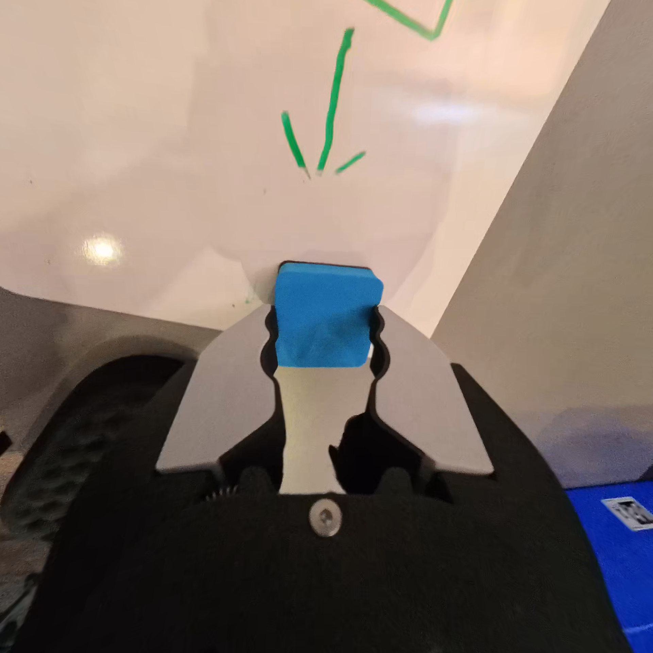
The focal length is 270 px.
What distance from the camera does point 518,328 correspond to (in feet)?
0.59

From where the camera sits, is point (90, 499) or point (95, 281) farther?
point (95, 281)

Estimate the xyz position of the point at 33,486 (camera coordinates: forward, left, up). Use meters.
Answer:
(0.158, 0.169, -0.092)

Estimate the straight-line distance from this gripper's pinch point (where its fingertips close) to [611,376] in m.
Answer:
0.25

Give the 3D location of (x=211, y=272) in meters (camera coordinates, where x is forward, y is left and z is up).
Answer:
(0.135, 0.056, 0.026)

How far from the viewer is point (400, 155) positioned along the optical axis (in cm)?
12.2

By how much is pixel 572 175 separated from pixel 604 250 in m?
0.06

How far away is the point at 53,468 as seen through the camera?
0.15 meters

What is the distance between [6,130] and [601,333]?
33.5 cm

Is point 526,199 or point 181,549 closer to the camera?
point 181,549

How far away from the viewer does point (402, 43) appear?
0.10 meters

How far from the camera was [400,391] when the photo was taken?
8.1cm

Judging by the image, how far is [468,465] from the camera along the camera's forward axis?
62 mm

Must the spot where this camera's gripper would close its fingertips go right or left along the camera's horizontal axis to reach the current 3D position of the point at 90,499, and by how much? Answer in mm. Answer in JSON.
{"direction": "left", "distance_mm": 46}

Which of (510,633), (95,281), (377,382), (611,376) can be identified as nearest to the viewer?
(510,633)

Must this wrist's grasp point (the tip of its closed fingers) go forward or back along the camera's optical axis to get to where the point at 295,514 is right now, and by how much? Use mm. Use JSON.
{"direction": "back", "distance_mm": 94}

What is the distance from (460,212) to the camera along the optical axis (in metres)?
0.14

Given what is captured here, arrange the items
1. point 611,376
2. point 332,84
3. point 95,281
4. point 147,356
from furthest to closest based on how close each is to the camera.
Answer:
point 611,376
point 147,356
point 95,281
point 332,84

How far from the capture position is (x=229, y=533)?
0.05 meters

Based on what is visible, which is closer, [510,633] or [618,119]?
[510,633]

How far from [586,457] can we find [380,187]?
342mm

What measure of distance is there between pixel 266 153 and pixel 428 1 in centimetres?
7.9

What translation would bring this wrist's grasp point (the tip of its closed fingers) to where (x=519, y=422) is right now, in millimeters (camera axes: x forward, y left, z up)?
(88, -164, -89)

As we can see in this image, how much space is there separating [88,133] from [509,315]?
22.9 centimetres

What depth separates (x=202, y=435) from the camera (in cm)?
6.7

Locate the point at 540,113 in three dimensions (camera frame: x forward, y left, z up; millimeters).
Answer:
(123, -96, 95)

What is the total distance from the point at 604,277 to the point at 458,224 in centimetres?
11.2
